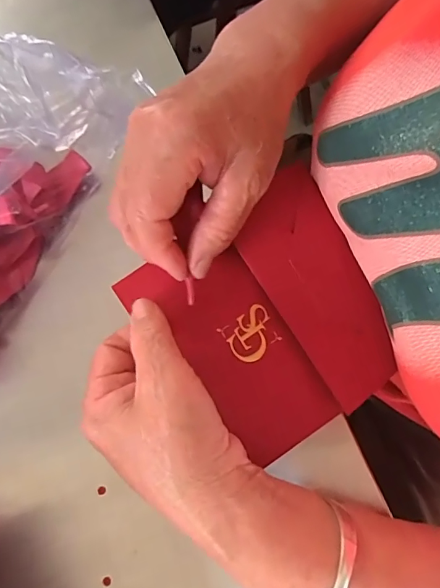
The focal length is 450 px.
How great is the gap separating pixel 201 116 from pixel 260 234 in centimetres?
8.5

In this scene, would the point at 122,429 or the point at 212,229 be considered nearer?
the point at 122,429

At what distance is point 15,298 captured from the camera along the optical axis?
0.314 metres

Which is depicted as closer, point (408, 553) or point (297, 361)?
point (408, 553)

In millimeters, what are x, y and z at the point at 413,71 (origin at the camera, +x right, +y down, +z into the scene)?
(88, -101, 203)

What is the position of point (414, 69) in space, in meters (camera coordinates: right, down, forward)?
(0.088, -0.101, 0.203)

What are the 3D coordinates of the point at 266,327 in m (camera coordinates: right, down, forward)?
(0.027, 0.019, 0.262)

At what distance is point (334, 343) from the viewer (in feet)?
0.866

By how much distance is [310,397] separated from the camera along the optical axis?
0.869ft

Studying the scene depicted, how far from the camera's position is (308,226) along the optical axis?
0.874 ft

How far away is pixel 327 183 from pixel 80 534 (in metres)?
0.255

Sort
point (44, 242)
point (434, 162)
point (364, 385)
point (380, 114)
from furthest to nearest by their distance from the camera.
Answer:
point (44, 242) → point (364, 385) → point (380, 114) → point (434, 162)

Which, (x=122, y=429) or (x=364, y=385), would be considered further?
(x=364, y=385)

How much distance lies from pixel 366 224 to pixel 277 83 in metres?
0.086

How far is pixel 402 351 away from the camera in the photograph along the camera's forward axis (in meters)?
0.235

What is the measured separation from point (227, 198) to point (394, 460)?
31.4cm

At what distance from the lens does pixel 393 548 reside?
0.211m

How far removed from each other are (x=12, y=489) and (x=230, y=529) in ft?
0.719

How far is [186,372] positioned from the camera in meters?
0.210

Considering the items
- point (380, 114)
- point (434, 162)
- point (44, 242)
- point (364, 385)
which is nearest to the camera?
point (434, 162)

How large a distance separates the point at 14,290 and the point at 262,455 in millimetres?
200

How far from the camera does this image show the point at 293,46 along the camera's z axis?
0.748 ft

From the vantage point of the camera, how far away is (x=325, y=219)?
0.874ft
